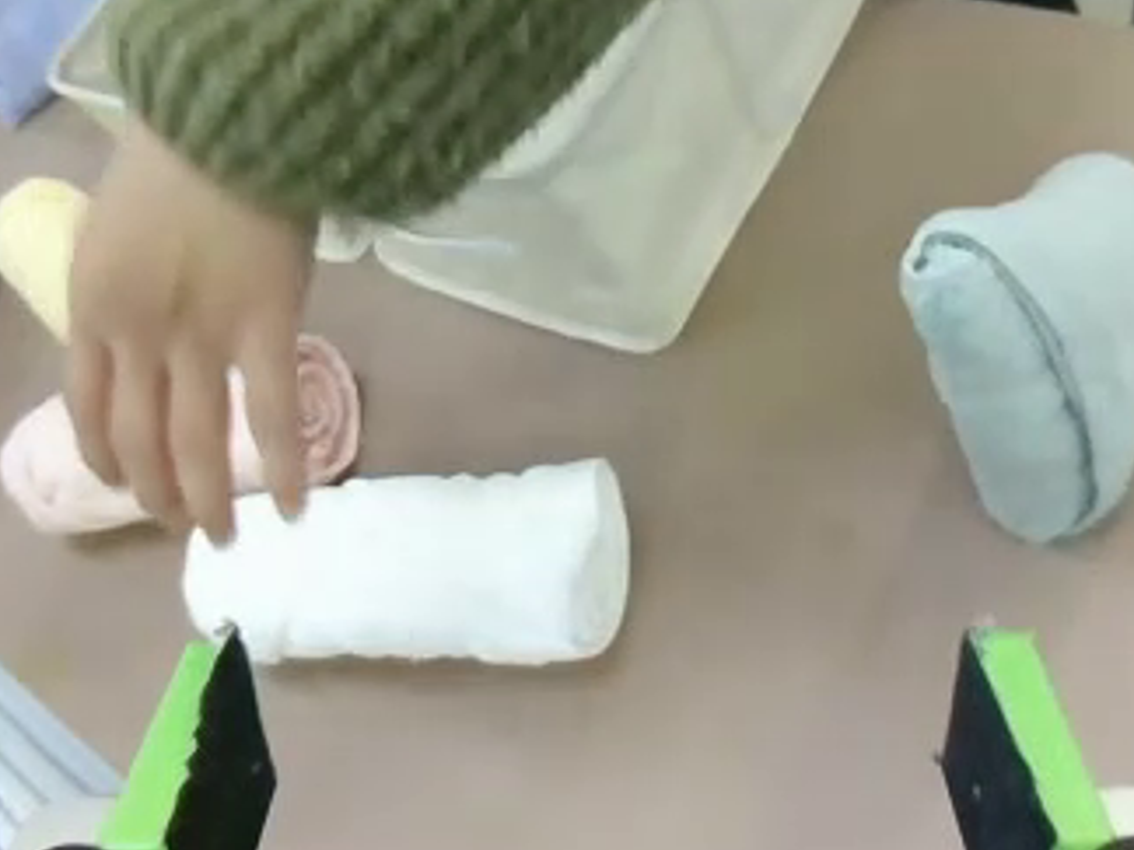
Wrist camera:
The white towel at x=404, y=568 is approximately 8.3cm in width.
